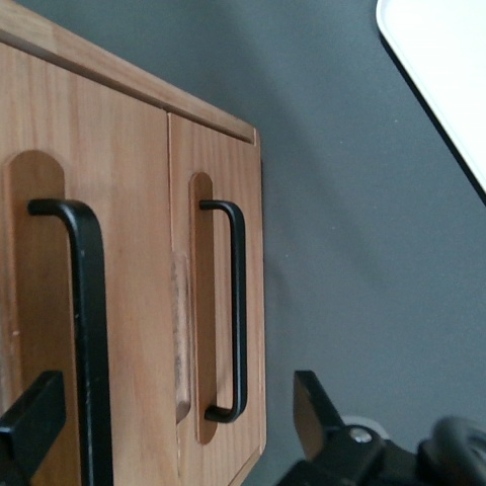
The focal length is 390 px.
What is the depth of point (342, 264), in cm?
36.7
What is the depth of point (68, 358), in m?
0.173
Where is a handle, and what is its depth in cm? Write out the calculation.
Position in the image: (76, 215)
Endpoints: (60, 199), (112, 461)
Apparent span = sqrt((112 - 60)**2 + (461 - 199)**2) = 267 px
Real span ~ 10.9 cm
Depth = focal length * real span / apparent span = 390 * 10.9 / 267 = 15.9 cm
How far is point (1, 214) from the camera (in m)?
0.155
